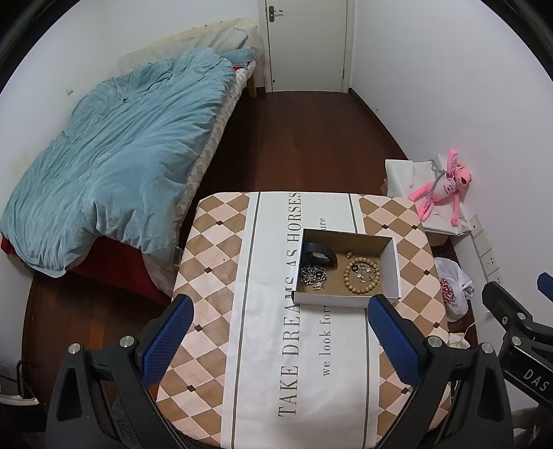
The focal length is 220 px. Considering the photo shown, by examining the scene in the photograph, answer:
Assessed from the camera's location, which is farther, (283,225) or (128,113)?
(128,113)

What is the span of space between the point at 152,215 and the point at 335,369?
1.531 ft

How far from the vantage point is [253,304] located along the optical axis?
37.5 cm

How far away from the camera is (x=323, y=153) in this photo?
1354mm

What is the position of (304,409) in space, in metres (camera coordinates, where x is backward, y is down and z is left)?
(-0.257, 0.301, -0.045)

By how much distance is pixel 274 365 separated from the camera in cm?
30.8

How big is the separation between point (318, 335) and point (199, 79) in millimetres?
1232

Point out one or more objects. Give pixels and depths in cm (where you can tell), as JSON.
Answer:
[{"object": "wooden bead bracelet", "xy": [362, 277]}, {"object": "blue duvet", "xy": [112, 163], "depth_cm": 40.3}, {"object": "shallow white cardboard box", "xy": [392, 265], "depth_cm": 34.4}, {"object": "black band", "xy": [318, 256]}, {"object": "table", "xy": [221, 262], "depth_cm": 43.1}]

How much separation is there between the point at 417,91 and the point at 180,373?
157.6 cm

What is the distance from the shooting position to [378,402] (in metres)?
0.25

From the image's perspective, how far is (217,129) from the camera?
0.81 m

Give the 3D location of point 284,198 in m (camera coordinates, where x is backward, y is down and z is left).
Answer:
(-0.524, -0.064, -0.019)

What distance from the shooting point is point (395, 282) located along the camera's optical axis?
0.32 metres

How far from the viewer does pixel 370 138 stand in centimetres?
147.2

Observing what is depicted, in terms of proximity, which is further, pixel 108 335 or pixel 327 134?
pixel 327 134

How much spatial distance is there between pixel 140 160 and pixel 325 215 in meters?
0.46

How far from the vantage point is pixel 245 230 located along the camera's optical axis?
0.47 m

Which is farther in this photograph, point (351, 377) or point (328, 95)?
point (328, 95)
